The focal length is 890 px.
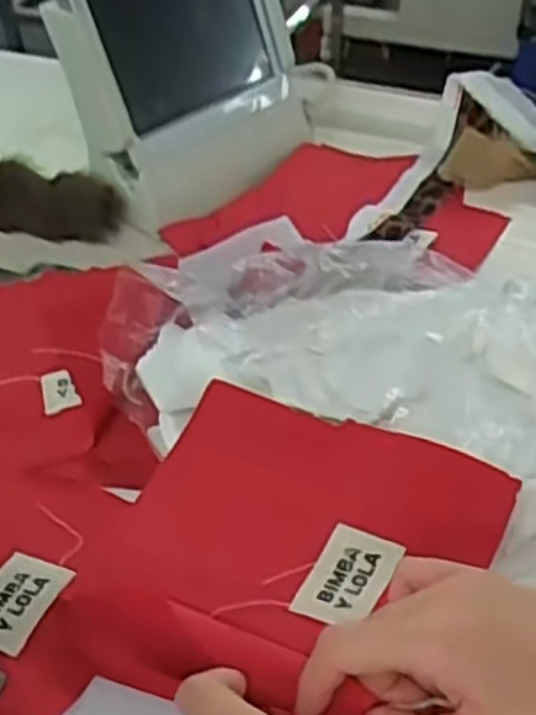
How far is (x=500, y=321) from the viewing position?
1.559 feet

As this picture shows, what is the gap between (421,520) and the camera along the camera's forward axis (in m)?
0.397

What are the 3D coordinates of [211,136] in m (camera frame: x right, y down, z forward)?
(-0.038, -0.146, 0.659)

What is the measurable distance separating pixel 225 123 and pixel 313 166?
0.073 m

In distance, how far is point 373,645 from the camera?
0.303 meters

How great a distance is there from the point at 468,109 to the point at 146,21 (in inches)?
9.83

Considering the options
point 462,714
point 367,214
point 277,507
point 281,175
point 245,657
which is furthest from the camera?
point 281,175

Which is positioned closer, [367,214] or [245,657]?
[245,657]

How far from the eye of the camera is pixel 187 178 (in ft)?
2.121

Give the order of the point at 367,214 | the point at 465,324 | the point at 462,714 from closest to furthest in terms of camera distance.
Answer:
the point at 462,714, the point at 465,324, the point at 367,214

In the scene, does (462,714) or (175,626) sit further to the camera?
(175,626)

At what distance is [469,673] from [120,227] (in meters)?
0.448

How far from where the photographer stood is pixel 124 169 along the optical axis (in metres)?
0.629

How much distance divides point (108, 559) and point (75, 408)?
0.095 m

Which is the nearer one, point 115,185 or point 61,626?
point 61,626

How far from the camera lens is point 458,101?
71.8cm

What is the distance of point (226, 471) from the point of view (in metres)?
0.438

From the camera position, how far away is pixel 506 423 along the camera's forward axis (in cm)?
44.3

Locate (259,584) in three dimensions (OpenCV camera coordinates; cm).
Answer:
(-0.4, 10.3, 39.4)

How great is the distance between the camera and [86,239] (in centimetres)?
63.2

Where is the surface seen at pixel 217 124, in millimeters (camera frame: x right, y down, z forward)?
(-34, -154, 659)

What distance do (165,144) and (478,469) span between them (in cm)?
34.0

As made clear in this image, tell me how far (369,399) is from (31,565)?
0.603ft
